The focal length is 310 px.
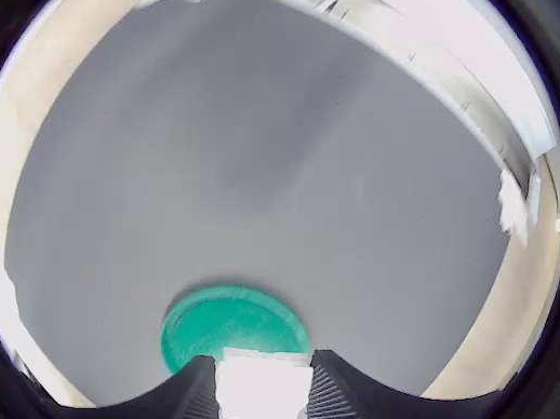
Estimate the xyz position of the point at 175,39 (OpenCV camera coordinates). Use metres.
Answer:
(-0.072, -0.119, 0.168)

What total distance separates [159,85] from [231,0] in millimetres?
92

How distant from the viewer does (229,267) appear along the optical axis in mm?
162

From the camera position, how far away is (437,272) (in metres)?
0.172

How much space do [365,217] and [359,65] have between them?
101mm

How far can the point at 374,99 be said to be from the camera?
17.5 cm

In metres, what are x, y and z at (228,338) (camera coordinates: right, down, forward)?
(-0.028, 0.073, 0.157)

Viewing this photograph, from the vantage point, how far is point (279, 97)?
17.1 centimetres

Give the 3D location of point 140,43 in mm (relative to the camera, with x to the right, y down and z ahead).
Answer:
(-103, -123, 166)

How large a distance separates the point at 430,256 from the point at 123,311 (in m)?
0.198

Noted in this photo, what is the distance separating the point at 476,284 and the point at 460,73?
191 millimetres

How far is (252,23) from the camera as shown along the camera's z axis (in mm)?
173

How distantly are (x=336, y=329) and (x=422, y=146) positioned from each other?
0.128 metres

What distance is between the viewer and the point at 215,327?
15.7 centimetres

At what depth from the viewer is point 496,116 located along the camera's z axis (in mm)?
202

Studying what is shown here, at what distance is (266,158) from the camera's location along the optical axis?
0.550 ft

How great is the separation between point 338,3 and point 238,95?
12.9 centimetres

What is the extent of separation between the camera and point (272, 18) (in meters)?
0.174
